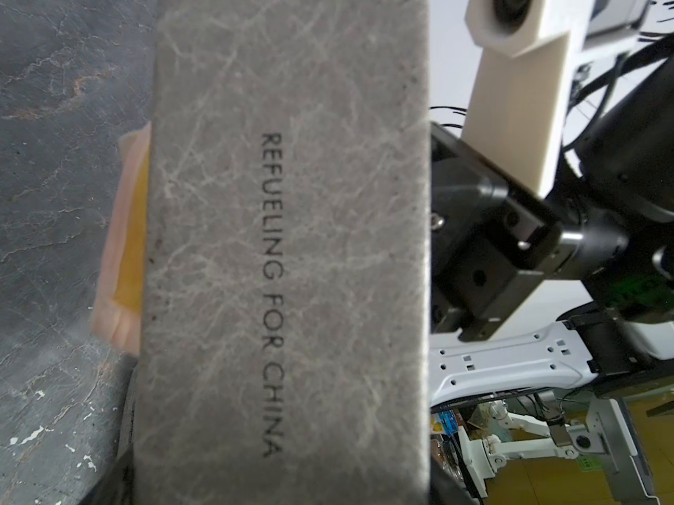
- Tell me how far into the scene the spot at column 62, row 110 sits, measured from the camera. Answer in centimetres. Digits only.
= 28.9
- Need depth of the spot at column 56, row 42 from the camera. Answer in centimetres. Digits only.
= 31.4
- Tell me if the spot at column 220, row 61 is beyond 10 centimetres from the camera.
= no
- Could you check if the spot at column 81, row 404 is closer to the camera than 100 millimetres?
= no
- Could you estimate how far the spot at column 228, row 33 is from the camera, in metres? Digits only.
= 0.073
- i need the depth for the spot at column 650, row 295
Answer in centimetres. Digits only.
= 23.1
